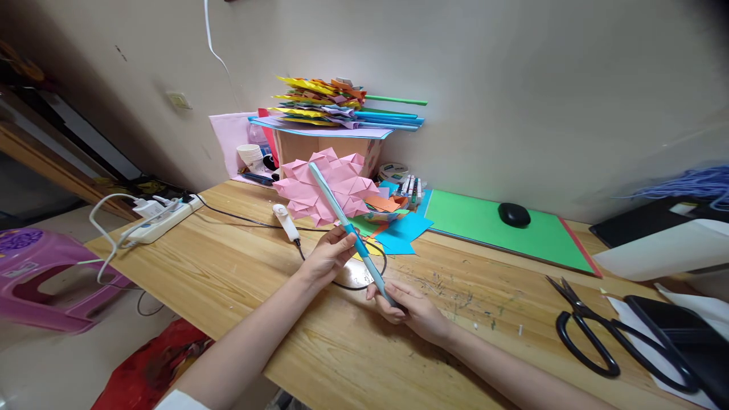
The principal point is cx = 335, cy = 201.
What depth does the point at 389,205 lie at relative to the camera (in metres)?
0.39

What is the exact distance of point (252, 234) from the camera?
0.41 meters

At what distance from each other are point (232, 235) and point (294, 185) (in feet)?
0.88

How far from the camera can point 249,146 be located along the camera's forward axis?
58.2cm

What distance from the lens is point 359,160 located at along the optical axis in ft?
0.79

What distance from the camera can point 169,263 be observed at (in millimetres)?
357

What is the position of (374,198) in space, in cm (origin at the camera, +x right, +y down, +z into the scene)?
(9.2, -0.9, 42.3)

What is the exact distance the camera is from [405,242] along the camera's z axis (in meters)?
0.39

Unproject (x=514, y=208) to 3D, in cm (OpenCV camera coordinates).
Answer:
(44.5, 2.1, 44.6)

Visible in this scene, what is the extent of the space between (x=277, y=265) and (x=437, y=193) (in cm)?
48.9

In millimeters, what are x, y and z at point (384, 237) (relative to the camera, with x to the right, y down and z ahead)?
(109, 106, 401)

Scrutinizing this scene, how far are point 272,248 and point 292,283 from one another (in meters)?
0.16

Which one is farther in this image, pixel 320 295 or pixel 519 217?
pixel 519 217

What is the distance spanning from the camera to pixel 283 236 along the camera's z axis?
40.8 cm

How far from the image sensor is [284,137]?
0.45 meters

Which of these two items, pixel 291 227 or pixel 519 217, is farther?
pixel 519 217

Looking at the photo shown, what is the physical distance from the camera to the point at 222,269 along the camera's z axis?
0.34 meters

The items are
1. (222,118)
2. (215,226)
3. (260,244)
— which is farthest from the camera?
(222,118)

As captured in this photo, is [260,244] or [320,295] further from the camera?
[260,244]

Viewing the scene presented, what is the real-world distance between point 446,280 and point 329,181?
0.32m

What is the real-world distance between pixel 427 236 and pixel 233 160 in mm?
644

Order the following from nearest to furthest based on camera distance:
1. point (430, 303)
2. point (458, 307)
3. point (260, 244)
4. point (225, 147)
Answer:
point (430, 303) → point (458, 307) → point (260, 244) → point (225, 147)

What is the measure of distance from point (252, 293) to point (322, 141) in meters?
0.56
